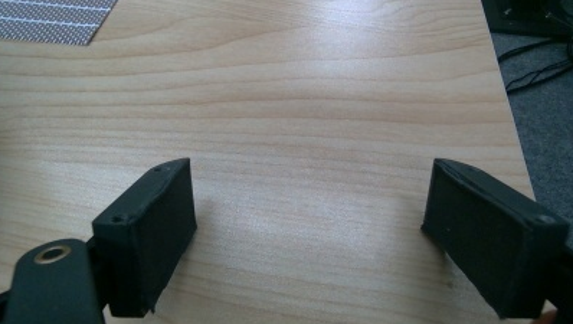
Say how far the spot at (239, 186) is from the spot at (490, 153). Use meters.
0.094 meters.
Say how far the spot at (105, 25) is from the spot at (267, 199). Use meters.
0.121 meters.
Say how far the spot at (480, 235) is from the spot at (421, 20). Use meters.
0.120 meters.
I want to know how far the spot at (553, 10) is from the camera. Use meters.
1.133 meters.
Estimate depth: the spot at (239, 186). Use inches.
4.3 inches.
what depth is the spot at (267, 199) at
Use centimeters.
10.8 centimeters.
